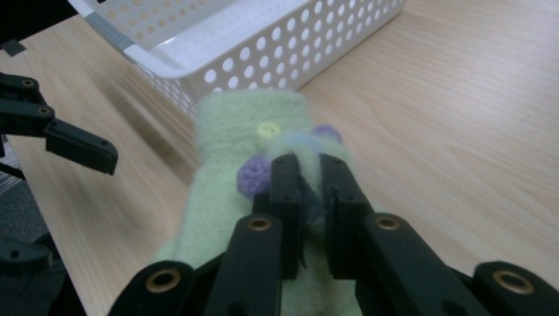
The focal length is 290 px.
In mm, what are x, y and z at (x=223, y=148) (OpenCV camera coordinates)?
(-30, -5, 153)

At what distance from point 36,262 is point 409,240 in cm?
15.4

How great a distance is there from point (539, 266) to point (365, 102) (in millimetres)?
160

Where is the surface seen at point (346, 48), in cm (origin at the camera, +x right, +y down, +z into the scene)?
(6.7, -10.9, 28.3)

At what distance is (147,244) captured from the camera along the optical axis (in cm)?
20.1

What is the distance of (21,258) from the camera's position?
0.403 feet

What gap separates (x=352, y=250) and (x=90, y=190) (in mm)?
239

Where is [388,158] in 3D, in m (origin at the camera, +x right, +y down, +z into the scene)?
(0.082, 0.001, 0.215)

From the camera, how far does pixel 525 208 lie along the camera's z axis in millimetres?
180

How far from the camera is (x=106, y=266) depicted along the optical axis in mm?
195

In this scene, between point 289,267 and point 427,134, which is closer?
point 289,267

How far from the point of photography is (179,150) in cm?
24.8

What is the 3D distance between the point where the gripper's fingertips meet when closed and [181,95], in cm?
14.0

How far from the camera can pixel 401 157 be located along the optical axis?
0.214m

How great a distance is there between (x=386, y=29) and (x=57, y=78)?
385mm

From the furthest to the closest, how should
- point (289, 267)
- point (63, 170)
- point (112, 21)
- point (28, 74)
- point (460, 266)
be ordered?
point (28, 74)
point (112, 21)
point (63, 170)
point (460, 266)
point (289, 267)

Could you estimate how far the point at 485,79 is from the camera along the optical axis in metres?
0.249

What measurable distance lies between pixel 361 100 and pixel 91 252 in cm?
24.4

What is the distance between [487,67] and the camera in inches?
10.10

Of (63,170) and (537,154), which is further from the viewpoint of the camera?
(63,170)

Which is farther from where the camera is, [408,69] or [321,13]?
[408,69]

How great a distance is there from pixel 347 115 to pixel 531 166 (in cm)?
13.3

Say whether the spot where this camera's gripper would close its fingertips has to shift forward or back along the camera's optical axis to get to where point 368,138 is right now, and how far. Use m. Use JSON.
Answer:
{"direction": "forward", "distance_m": 0.116}

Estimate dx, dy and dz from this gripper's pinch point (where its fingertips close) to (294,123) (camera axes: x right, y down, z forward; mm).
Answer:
(-1, -24, 36)

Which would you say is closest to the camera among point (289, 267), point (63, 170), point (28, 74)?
point (289, 267)

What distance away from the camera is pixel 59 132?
0.167 meters

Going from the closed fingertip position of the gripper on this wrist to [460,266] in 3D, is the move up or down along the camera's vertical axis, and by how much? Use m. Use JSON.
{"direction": "down", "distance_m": 0.057}
